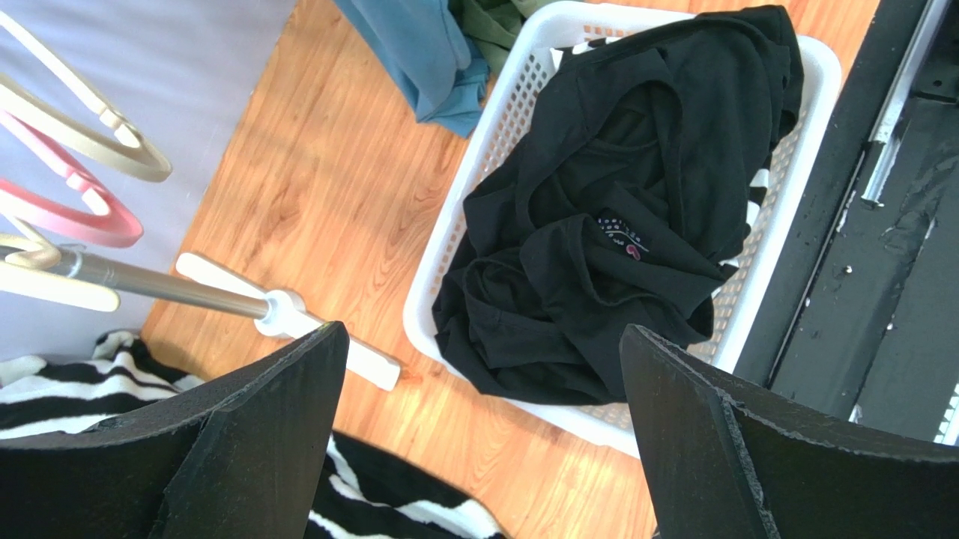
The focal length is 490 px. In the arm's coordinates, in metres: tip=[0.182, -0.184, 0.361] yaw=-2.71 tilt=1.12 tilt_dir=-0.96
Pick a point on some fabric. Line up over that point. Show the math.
Fabric: pixel (667, 109)
Spot straight below the gripper: (591, 363)
Gap right in the image ≈ 0.063 m
Gap up in the image ≈ 0.166 m
Image right, in the arm's axes = (cos(yaw), sin(yaw)) = (cos(-2.71), sin(-2.71)) = (-0.908, -0.418)
Image up, in the arm's axes = (-sin(yaw), cos(yaw)) = (0.418, -0.908)
Move = gap right * image right + gap up * image up = 0.063 * (-0.908, -0.418) + 0.166 * (0.418, -0.908) = (0.012, -0.177) m
Target = tip + move = (0.182, -0.184) + (0.012, -0.177) = (0.194, -0.361) m
Distance to move = sqrt(0.012^2 + (-0.177)^2) = 0.177 m
Lined up already (within 0.02 m)? 0.177 >= 0.02, so no
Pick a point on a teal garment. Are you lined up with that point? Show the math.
Teal garment: pixel (431, 58)
Spot straight below the gripper: (591, 363)
Gap right in the image ≈ -0.139 m
Gap up in the image ≈ 0.285 m
Image right, in the arm's axes = (cos(yaw), sin(yaw)) = (cos(-2.71), sin(-2.71)) = (-0.908, -0.418)
Image up, in the arm's axes = (-sin(yaw), cos(yaw)) = (0.418, -0.908)
Move = gap right * image right + gap up * image up = -0.139 * (-0.908, -0.418) + 0.285 * (0.418, -0.908) = (0.245, -0.201) m
Target = tip + move = (0.182, -0.184) + (0.245, -0.201) = (0.427, -0.385) m
Distance to move = sqrt(0.245^2 + (-0.201)^2) = 0.317 m
Lined up (within 0.02 m)? 0.317 >= 0.02, so no
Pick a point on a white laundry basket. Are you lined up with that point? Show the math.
White laundry basket: pixel (567, 23)
Spot straight below the gripper: (591, 363)
Gap right in the image ≈ -0.014 m
Gap up in the image ≈ 0.310 m
Image right, in the arm's axes = (cos(yaw), sin(yaw)) = (cos(-2.71), sin(-2.71)) = (-0.908, -0.418)
Image up, in the arm's axes = (-sin(yaw), cos(yaw)) = (0.418, -0.908)
Move = gap right * image right + gap up * image up = -0.014 * (-0.908, -0.418) + 0.310 * (0.418, -0.908) = (0.142, -0.276) m
Target = tip + move = (0.182, -0.184) + (0.142, -0.276) = (0.324, -0.460) m
Distance to move = sqrt(0.142^2 + (-0.276)^2) = 0.310 m
Lined up (within 0.02 m)? 0.310 >= 0.02, so no
